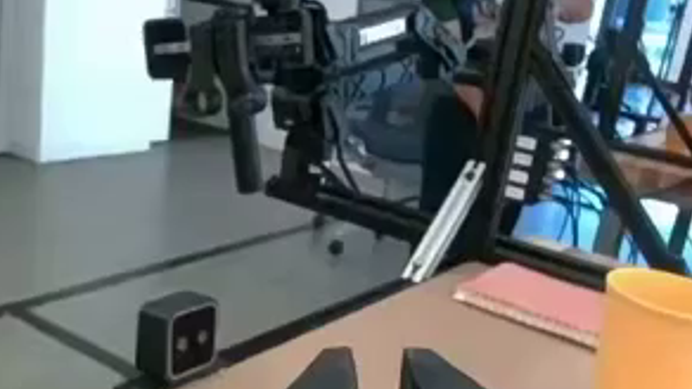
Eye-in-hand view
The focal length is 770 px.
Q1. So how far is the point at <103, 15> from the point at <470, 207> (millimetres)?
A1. approx 3449 millimetres

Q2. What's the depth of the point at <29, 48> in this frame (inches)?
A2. It's about 145.8 inches away.

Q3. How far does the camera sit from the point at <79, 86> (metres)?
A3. The depth is 3.856 metres.

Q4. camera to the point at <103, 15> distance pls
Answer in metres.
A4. Somewhere near 3.883 metres.

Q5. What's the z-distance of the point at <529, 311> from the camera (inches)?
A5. It's roughly 28.7 inches from the lens.

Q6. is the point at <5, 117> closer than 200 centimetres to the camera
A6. No.

